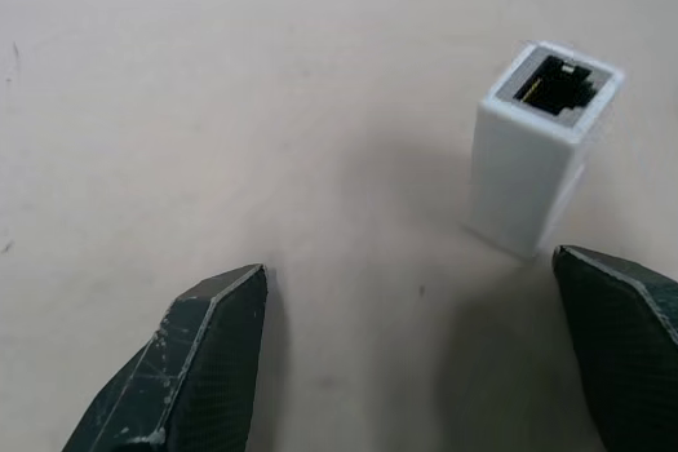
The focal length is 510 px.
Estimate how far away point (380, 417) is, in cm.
9.1
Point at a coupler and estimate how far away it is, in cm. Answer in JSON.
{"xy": [540, 151], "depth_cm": 8.3}
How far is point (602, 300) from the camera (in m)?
0.081
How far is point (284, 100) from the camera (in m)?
0.132
